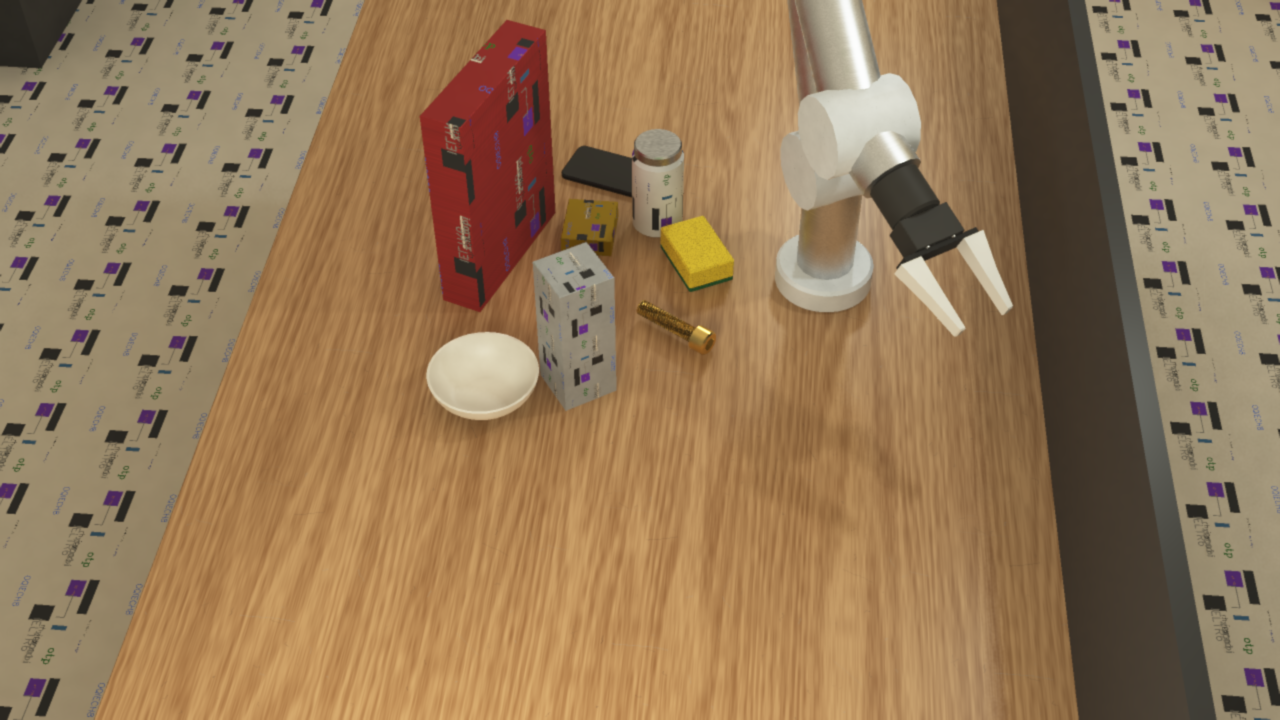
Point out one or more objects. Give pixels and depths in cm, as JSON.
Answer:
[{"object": "bolt", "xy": [679, 327], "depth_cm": 190.7}, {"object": "box", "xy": [590, 225], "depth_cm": 203.0}]

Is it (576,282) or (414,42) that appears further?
(414,42)

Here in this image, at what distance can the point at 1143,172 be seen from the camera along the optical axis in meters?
3.332

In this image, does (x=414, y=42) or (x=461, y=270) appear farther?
(x=414, y=42)

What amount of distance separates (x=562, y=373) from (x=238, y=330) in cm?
139.0

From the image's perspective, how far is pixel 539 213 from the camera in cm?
203.6

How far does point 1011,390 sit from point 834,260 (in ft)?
0.861

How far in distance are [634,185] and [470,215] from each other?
10.09 inches

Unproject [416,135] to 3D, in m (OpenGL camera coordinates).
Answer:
(-0.311, 0.313, -2.202)

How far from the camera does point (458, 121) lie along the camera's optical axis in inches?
69.19

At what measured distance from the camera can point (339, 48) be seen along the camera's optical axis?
3649mm

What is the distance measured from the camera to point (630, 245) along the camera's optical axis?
2043mm

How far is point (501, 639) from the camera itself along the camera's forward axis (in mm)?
1625

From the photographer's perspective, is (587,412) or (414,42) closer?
(587,412)

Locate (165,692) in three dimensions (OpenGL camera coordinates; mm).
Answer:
(-475, -333, -1583)

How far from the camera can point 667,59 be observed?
232.5 cm

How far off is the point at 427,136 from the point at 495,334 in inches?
9.83

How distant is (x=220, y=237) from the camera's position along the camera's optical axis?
3197mm
